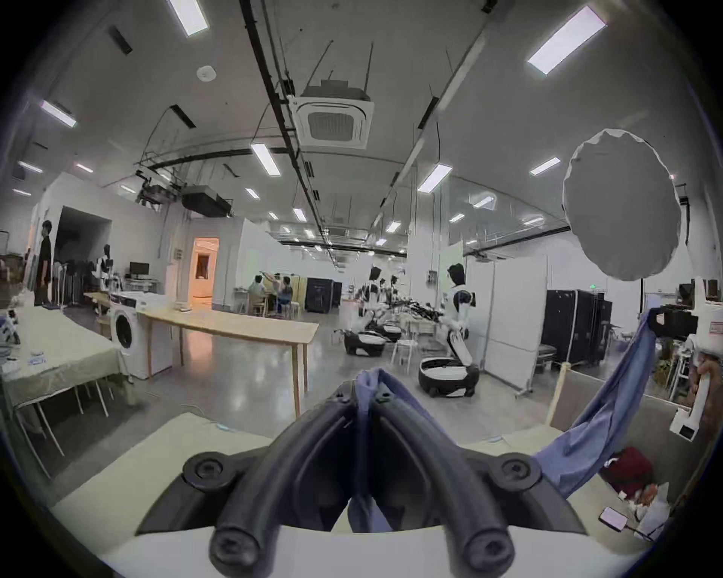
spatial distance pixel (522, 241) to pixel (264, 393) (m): 9.31
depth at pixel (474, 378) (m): 2.11
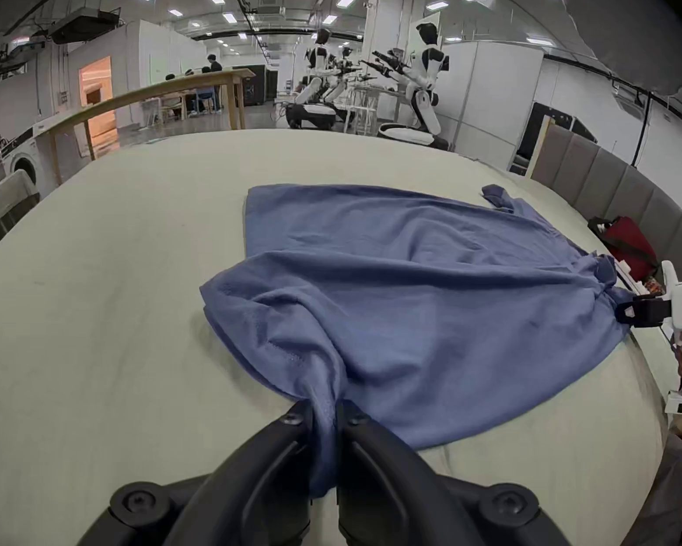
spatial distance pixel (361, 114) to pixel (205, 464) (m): 3.44
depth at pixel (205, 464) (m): 0.09
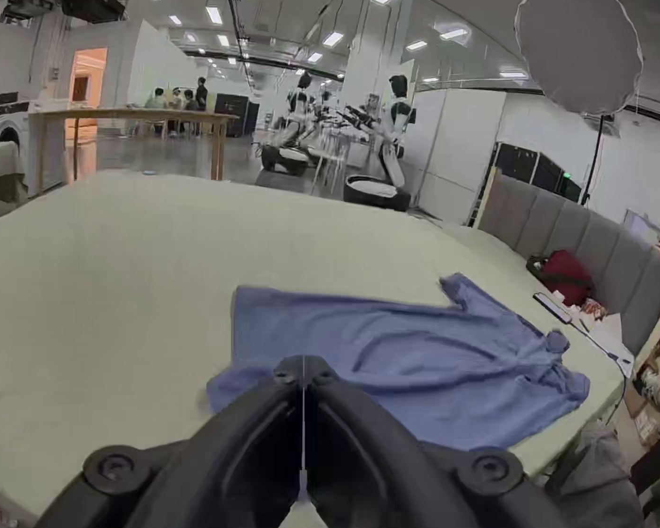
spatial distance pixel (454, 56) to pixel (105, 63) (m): 10.37
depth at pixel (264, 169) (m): 3.77
